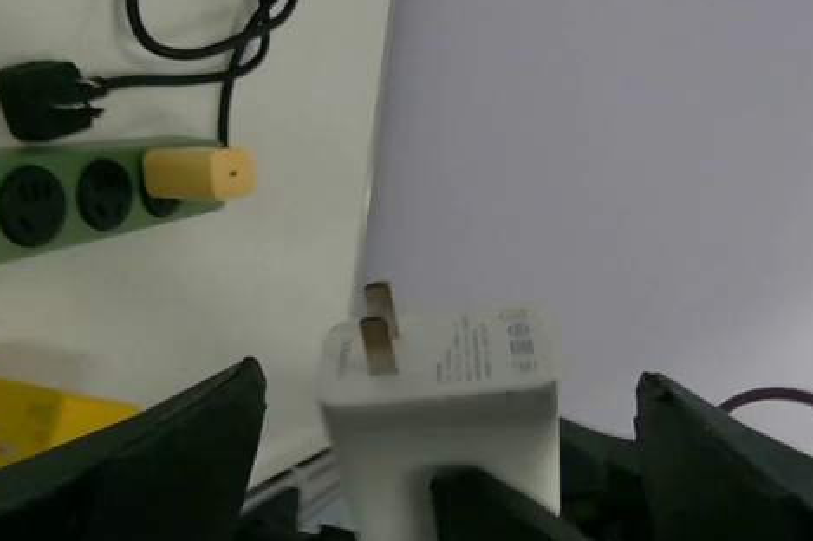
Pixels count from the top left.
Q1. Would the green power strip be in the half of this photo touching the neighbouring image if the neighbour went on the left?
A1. Yes.

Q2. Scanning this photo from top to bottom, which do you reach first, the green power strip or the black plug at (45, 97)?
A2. The black plug.

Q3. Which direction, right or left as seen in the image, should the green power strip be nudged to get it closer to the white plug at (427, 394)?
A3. Right.

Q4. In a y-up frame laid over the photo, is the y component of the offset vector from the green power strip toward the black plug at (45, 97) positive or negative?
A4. Positive.

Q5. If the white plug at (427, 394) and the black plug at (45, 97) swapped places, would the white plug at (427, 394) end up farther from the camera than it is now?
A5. Yes.

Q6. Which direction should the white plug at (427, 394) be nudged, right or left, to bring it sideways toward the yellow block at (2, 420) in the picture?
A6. Left.

